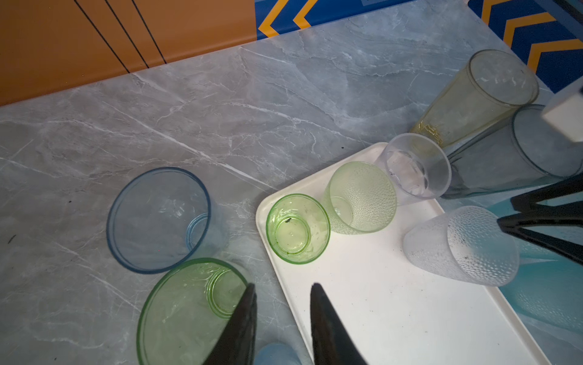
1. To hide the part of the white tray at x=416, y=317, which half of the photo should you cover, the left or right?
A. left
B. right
B.
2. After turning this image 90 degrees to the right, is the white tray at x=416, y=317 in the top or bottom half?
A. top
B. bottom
B.
